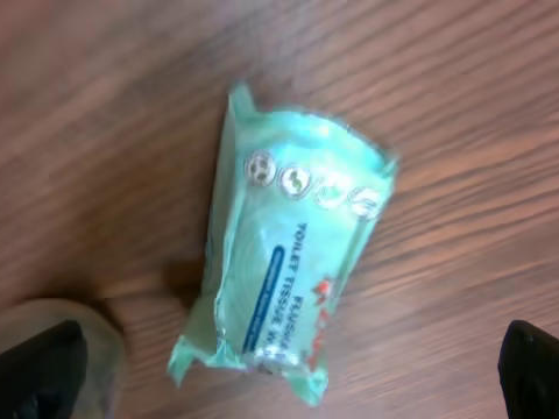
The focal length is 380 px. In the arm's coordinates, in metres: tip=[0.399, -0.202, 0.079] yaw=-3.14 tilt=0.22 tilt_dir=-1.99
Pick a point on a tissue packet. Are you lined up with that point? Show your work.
Tissue packet: pixel (290, 246)
Going straight down, the gripper lands at: (259, 264)
Error right in the image ≈ 0.012 m
Error up in the image ≈ 0.007 m
Image right, in the arm's axes = (cos(yaw), sin(yaw)) = (cos(-3.14), sin(-3.14)) = (-1.000, -0.002)
Image up, in the arm's axes = (-sin(yaw), cos(yaw)) = (0.002, -1.000)
Move = error right × image right + error up × image up = 0.012 × (-1.000, -0.002) + 0.007 × (0.002, -1.000) = (-0.012, -0.007) m
Goal = tip + move = (0.399, -0.202) + (-0.012, -0.007) = (0.387, -0.209) m
Length of the move = √((-0.012)² + (-0.007)²) = 0.014 m
Lined up (within 0.02 m)? 0.014 < 0.02, so yes
